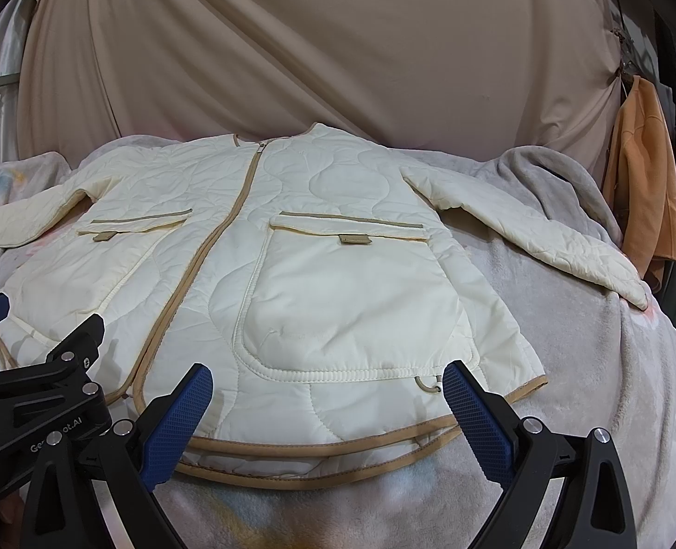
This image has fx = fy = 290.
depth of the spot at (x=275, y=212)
31.9 centimeters
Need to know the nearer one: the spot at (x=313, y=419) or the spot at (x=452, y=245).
the spot at (x=313, y=419)
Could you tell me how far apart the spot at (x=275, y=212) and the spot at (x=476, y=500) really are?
32.2 centimeters
